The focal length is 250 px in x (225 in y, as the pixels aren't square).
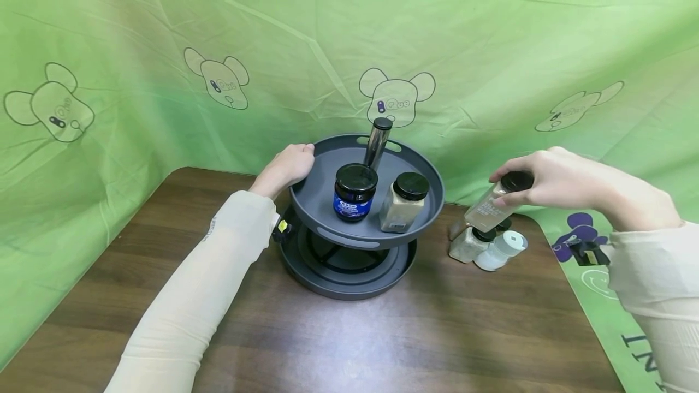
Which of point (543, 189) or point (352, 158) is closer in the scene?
point (543, 189)

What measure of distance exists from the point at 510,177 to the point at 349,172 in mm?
212

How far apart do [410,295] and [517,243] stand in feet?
0.781

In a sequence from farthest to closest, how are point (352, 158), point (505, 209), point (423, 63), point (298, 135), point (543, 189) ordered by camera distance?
point (298, 135)
point (352, 158)
point (423, 63)
point (505, 209)
point (543, 189)

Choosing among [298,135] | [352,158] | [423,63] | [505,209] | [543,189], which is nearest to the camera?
[543,189]

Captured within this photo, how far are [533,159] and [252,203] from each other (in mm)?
327

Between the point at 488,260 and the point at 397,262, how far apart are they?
0.646 ft

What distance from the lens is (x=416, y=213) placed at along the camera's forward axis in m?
0.342

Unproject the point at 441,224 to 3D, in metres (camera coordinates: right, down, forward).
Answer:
(0.247, 0.084, 0.646)

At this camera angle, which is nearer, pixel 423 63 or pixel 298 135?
pixel 423 63

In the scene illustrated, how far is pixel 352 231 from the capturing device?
14.76 inches

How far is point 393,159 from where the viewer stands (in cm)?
48.0

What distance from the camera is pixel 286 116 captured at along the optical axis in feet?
1.622

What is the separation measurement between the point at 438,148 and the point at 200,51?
46.1 centimetres

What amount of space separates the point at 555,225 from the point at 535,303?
0.252 meters

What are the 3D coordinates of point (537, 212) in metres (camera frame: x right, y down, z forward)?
(0.514, 0.053, 0.677)

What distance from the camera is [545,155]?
282mm

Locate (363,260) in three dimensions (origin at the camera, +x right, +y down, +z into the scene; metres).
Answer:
(0.040, 0.156, 0.539)

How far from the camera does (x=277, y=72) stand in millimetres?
422

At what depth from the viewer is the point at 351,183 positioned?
32.6 cm

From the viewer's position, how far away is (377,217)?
0.400 meters

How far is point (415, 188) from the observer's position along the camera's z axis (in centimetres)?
30.6
